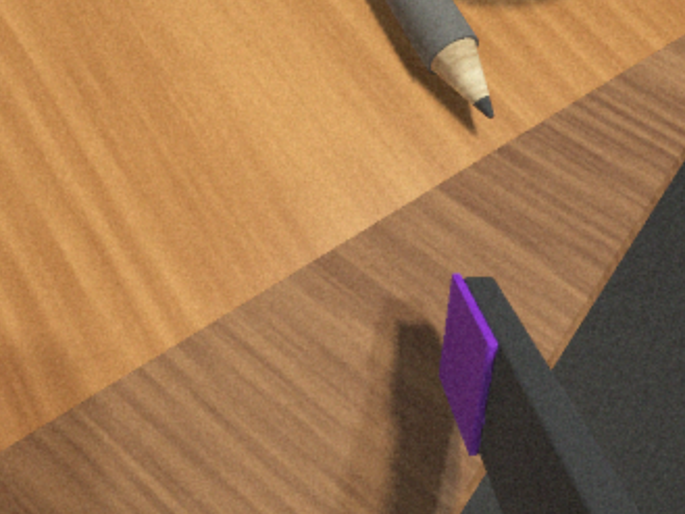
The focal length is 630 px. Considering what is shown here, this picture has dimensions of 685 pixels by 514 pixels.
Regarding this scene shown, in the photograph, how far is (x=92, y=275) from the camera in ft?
0.415

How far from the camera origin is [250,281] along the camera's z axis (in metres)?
0.130

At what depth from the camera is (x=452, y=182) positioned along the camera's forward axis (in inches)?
5.62

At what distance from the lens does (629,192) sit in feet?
0.480

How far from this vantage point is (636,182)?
147mm

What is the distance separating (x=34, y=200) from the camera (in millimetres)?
130

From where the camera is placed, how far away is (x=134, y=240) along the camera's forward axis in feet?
0.427
